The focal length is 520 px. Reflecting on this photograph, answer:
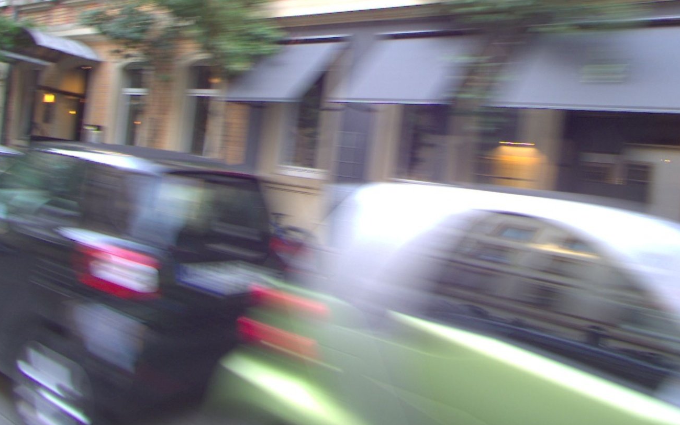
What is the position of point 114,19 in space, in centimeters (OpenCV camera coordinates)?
(-416, -348, 1009)

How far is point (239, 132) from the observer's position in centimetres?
909

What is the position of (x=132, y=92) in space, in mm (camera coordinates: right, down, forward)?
(-4316, -2446, 11379)

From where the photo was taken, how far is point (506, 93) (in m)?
5.33

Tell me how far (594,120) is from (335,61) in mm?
3832

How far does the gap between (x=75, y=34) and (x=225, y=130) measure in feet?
17.8

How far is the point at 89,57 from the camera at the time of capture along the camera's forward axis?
1157cm

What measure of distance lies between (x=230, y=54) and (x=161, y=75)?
325cm

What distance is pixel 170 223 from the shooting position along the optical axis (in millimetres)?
2981

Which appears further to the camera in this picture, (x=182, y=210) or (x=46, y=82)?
(x=46, y=82)

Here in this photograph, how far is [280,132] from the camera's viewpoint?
8620mm

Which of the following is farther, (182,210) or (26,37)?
(26,37)

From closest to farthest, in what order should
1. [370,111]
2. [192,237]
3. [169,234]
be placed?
[169,234], [192,237], [370,111]

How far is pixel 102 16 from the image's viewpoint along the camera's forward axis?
10.0m

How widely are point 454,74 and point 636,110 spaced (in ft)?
7.03

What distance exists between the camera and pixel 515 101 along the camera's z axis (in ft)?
16.6

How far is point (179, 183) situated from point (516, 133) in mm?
4385

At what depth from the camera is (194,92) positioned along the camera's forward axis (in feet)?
33.4

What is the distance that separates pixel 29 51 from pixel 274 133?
24.6 ft

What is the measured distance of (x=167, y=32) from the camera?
10108mm

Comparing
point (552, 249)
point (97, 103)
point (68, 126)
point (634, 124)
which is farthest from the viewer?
point (68, 126)

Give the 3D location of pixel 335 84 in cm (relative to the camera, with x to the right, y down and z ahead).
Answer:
(-4, -186, 779)

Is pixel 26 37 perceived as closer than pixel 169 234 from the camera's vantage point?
No
